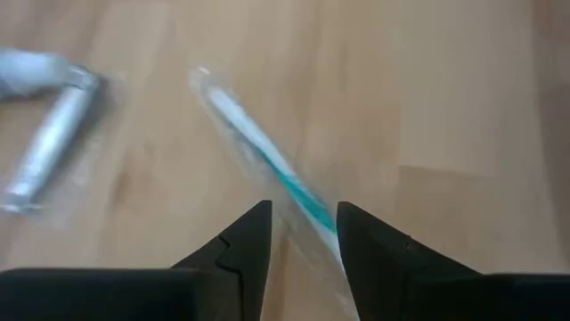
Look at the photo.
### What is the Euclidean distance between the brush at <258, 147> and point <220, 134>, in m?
0.022 meters

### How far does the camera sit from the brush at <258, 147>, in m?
0.144 meters

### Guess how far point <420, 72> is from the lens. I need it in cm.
14.9 centimeters

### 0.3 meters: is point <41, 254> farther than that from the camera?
nope

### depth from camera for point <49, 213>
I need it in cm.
14.4 centimeters

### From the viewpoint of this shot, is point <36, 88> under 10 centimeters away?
nope

